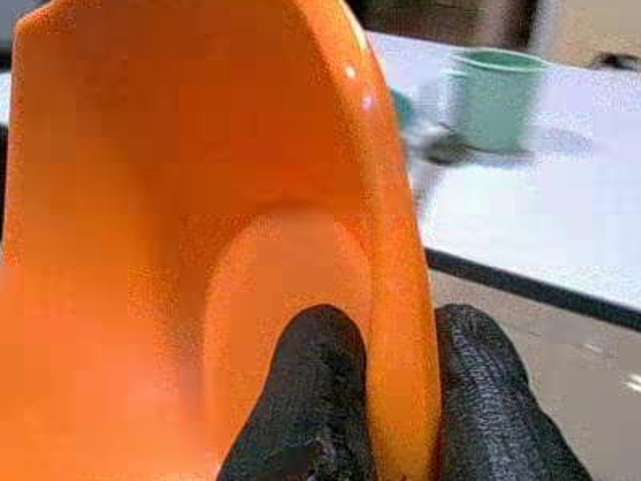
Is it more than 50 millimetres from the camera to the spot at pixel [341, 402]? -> yes
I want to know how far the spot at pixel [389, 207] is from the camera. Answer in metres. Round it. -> Looking through the camera, the spot at pixel [389, 207] is about 0.07 metres away.
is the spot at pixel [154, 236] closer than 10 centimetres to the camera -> no
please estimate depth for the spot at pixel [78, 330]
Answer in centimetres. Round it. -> From the viewpoint of this photo, the spot at pixel [78, 330] is 20 centimetres away.
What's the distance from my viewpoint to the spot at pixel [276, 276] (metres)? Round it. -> Measured from the camera, the spot at pixel [276, 276] is 0.15 metres away.
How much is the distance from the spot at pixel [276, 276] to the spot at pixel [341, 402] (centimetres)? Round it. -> Taking depth into account, the spot at pixel [276, 276] and the spot at pixel [341, 402] are 8 centimetres apart.
